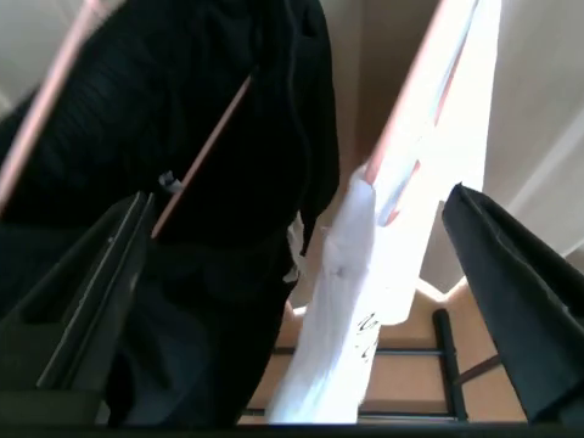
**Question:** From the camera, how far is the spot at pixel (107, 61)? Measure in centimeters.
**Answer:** 19.4

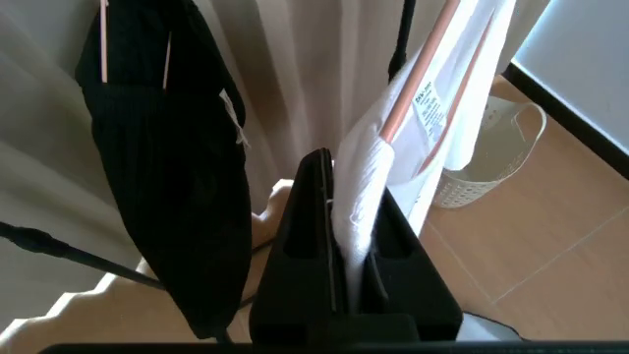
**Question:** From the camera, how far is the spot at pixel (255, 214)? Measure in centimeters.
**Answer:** 138.4

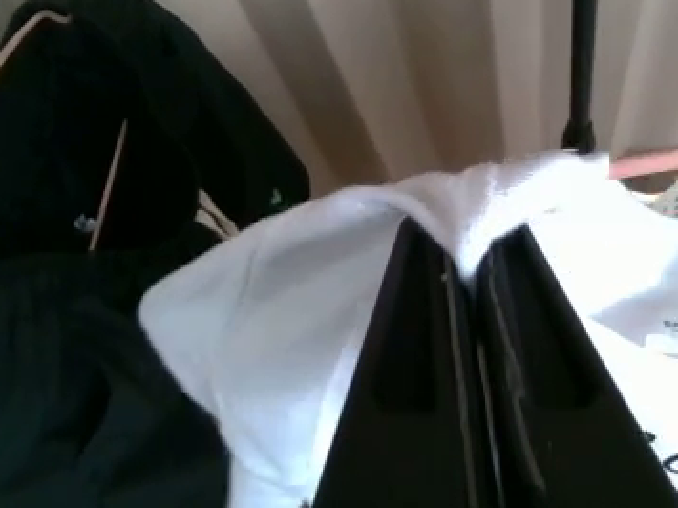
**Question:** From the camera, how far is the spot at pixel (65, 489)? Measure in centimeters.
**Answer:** 41.6

